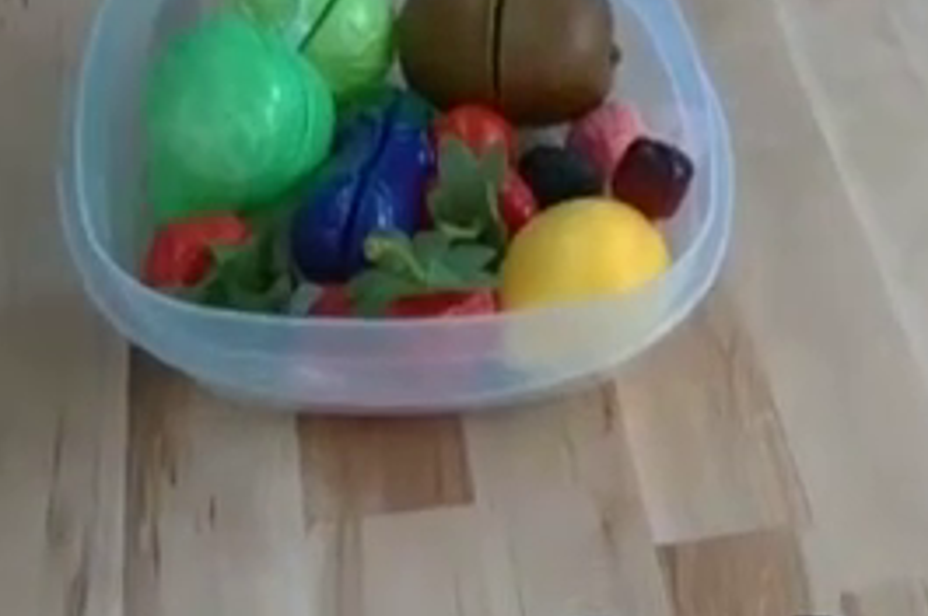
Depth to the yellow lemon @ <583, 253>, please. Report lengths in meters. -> 0.285 m
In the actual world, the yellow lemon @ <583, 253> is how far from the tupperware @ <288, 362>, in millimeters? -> 77 mm
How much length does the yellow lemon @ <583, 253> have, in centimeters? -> 4.1 cm
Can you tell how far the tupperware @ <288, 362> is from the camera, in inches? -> 10.1 in
